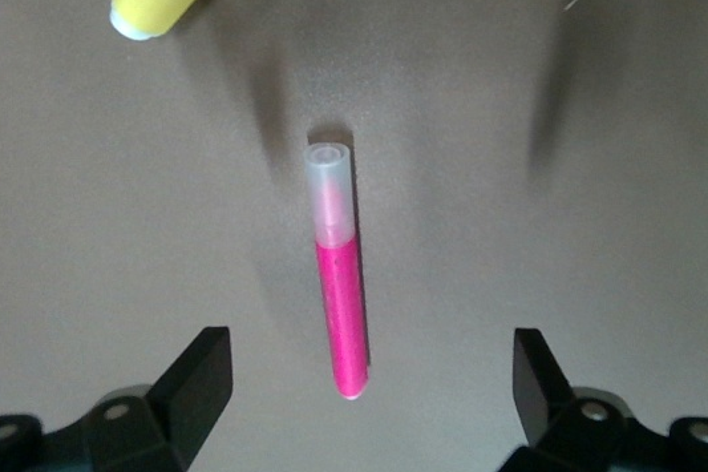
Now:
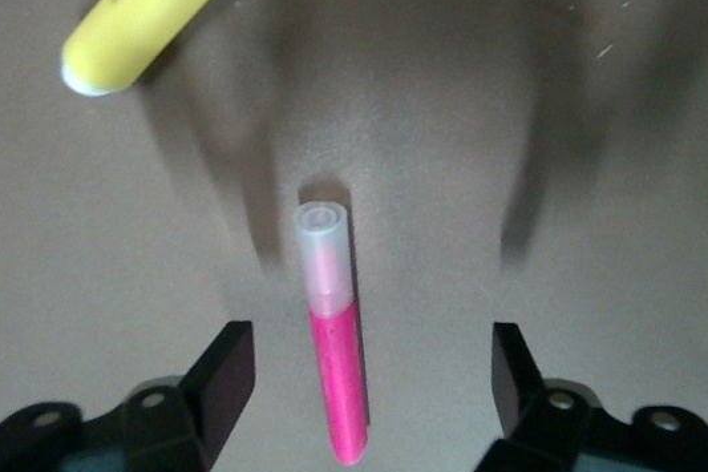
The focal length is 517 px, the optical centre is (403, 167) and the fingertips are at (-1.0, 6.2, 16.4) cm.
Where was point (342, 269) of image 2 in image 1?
[345, 202]
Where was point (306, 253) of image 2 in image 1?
[313, 185]
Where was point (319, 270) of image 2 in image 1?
[325, 202]
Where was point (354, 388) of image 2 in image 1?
[355, 322]
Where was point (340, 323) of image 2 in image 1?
[344, 254]
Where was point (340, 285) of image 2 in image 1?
[344, 217]
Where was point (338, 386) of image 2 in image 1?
[341, 317]
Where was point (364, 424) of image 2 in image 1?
[365, 359]
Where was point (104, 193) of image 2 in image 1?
[137, 134]
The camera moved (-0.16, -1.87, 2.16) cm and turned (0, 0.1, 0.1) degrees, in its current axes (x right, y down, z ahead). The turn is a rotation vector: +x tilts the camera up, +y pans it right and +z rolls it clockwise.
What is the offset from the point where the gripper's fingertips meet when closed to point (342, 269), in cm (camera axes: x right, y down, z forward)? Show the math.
In image 1: (345, 202)
Lens distortion: small
With the camera's turn undone = (345, 202) rotated by (0, -0.1, -0.1) degrees = (344, 202)
Parallax in y = 202 - 269 = -67 px
Pixels from centre = 202 - 167 = 35 px
Depth = (focal length * move down - pixels from centre * move ahead) / parallax = (517 * (-1.87) - 35 * 2.16) / (-67) = (-966.79 - 75.6) / (-67) = -1042.39 / (-67) = 15.6 cm
Right of the camera = (x - centre x) * depth / focal length = (342 - 403) * 15.6 / 517 = -1.8 cm
Down from the camera = (y - centre y) * depth / focal length = (269 - 167) * 15.6 / 517 = 3.1 cm
From the fingertips = (right, down, depth) - fingertips = (-1.8, 3.1, 15.6) - (-1.0, 6.2, 16.4) = (-0.8, -3.1, -0.8) cm
Between the fingers? no
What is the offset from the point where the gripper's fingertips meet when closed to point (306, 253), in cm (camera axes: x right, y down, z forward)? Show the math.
In image 1: (313, 185)
Lens distortion: small
With the camera's turn undone = (313, 185) rotated by (0, -0.1, -0.1) degrees = (312, 185)
Parallax in y = 185 - 253 = -68 px
Pixels from centre = 185 - 167 = 18 px
Depth = (focal length * move down - pixels from centre * move ahead) / parallax = (517 * (-1.87) - 18 * 2.16) / (-68) = (-966.79 - 38.88) / (-68) = -1005.67 / (-68) = 14.8 cm
Right of the camera = (x - centre x) * depth / focal length = (306 - 403) * 14.8 / 517 = -2.8 cm
Down from the camera = (y - centre y) * depth / focal length = (253 - 167) * 14.8 / 517 = 2.5 cm
From the fingertips = (right, down, depth) - fingertips = (-2.8, 2.5, 14.8) - (-1.0, 6.2, 16.4) = (-1.8, -3.7, -1.6) cm
Between the fingers? no
